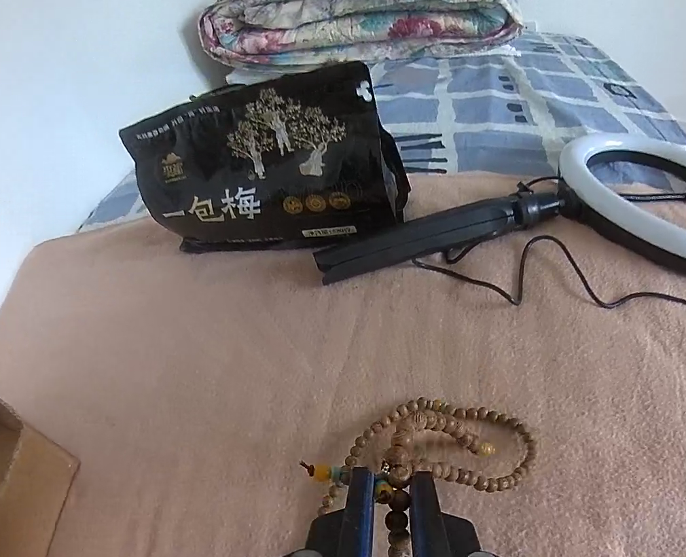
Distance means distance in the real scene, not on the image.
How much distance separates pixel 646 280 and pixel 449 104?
1.494ft

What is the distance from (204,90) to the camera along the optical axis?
3.248ft

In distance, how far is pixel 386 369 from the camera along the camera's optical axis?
0.26m

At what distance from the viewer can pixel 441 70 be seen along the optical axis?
2.535ft

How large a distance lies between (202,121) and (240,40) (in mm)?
737

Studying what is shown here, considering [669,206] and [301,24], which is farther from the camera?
[301,24]

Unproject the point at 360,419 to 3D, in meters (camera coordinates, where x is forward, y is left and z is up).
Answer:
(0.239, -0.010, -0.084)

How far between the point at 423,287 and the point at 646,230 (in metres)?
0.19

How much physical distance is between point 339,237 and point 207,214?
0.12 metres

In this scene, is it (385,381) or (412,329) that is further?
(412,329)

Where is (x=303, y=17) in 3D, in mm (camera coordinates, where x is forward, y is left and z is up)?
(841, 105, 621)

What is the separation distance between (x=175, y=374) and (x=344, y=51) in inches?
33.92

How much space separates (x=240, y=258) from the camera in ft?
1.28

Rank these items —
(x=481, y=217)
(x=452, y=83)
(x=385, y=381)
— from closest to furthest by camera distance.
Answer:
(x=385, y=381)
(x=481, y=217)
(x=452, y=83)

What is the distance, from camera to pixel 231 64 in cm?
93.8

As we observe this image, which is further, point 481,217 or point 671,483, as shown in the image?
point 481,217

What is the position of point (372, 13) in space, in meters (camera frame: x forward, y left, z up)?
(0.826, -0.048, 0.621)

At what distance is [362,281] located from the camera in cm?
32.6

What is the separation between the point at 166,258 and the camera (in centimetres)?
42.6

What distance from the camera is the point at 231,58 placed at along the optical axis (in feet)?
2.99

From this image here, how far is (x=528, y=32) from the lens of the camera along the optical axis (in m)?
1.08

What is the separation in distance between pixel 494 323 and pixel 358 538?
0.22 meters

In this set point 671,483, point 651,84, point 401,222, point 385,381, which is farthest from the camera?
point 651,84
